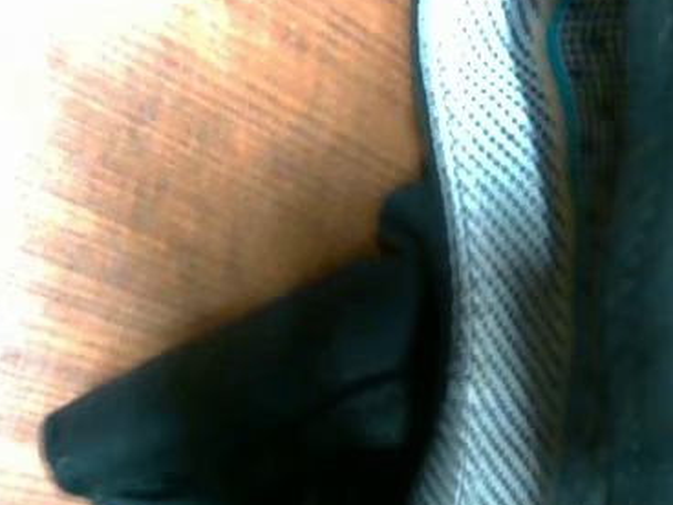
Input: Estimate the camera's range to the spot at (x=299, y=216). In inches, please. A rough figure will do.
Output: 3 in
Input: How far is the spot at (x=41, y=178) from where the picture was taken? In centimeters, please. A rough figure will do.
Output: 8 cm
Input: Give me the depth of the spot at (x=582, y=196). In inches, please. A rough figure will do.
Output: 4 in
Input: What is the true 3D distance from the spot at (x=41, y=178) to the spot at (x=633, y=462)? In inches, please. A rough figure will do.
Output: 5 in
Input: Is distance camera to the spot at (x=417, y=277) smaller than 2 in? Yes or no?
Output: No
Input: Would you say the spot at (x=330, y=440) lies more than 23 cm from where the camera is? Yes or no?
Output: No
